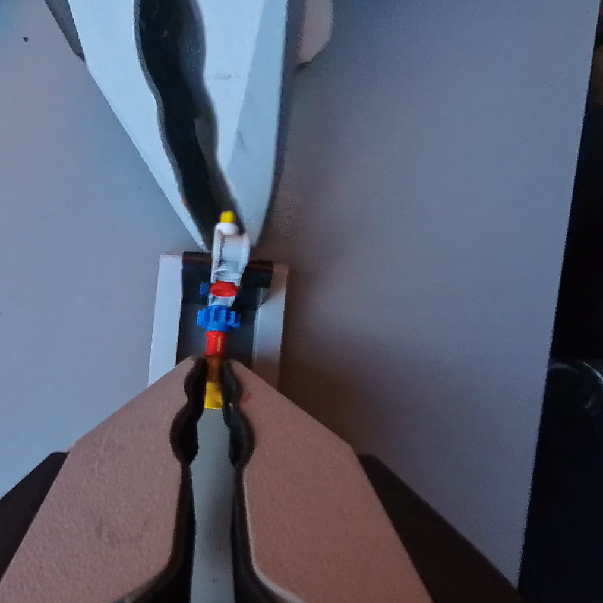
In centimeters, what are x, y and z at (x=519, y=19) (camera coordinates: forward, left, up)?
(23.6, -8.0, 10.4)

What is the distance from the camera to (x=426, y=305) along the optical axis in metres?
0.181

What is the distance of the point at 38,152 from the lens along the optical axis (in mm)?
167

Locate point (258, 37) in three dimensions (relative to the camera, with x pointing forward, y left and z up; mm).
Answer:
(129, 12, 59)

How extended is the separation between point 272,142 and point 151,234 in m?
0.053

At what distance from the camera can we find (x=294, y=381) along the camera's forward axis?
0.522 ft

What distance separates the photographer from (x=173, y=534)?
2.71 inches

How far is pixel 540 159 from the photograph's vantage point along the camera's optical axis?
0.214 metres

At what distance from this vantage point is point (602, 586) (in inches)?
8.63

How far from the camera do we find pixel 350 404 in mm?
161

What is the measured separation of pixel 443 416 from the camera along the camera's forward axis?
0.167 meters

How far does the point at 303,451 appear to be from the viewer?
9.3 cm

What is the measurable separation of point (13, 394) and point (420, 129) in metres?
0.173

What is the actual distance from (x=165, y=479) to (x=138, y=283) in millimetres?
91

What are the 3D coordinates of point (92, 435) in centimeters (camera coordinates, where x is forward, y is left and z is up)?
(9.0, 4.3, -2.8)
